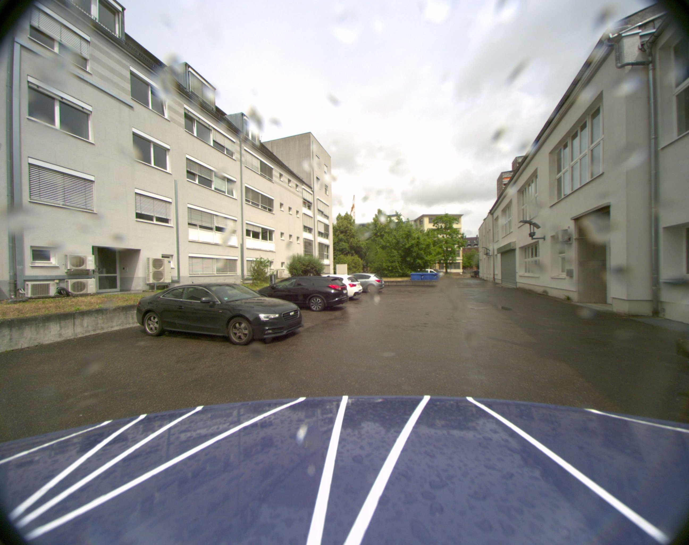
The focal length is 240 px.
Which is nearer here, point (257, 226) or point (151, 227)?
point (151, 227)

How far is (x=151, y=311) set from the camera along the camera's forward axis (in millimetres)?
6085

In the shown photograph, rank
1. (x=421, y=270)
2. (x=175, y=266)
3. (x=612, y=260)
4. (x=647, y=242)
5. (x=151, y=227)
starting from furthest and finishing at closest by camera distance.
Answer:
(x=421, y=270)
(x=175, y=266)
(x=151, y=227)
(x=612, y=260)
(x=647, y=242)

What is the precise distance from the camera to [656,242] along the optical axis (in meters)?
6.70

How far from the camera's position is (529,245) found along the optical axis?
17338mm

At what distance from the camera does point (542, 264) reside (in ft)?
45.1

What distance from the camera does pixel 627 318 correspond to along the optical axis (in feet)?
23.0

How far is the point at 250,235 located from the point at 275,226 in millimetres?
3738

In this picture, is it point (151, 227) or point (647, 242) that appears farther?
point (151, 227)

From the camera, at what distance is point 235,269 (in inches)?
749

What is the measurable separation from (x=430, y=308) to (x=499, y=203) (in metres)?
21.5

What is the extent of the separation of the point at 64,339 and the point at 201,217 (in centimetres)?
1162

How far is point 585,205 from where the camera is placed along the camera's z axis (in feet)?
30.1

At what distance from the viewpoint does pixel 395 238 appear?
30812 mm

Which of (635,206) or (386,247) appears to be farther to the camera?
(386,247)

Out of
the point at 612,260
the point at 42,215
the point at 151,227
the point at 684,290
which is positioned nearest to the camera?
the point at 684,290

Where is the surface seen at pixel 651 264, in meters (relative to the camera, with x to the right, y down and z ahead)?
(8.67, -0.29, 6.87)

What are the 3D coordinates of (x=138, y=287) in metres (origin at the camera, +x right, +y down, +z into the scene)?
(-10.73, 0.65, 12.48)

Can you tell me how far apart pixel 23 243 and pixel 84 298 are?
2602mm

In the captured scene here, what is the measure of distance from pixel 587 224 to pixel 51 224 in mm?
21146

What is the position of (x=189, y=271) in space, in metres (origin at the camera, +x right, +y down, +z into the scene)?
(-9.74, -0.26, 15.04)

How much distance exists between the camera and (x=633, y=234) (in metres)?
7.01

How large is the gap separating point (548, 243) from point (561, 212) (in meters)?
2.14
